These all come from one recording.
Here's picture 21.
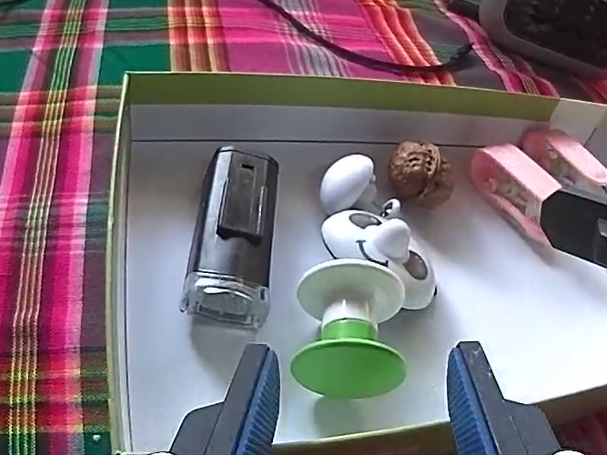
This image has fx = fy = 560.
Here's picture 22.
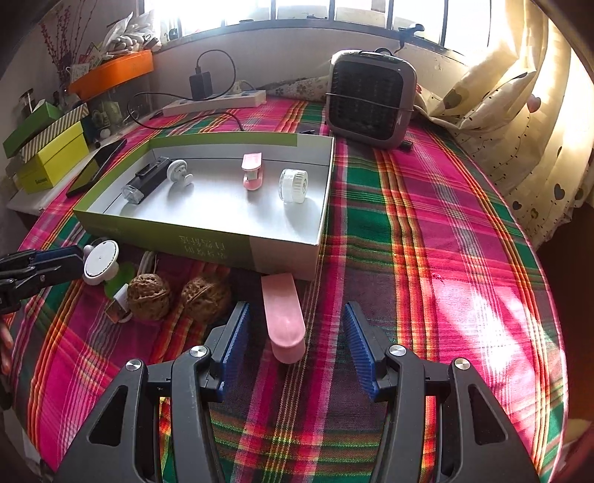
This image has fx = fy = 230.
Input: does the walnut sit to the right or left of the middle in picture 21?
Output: Right
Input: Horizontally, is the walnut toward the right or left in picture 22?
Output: Left
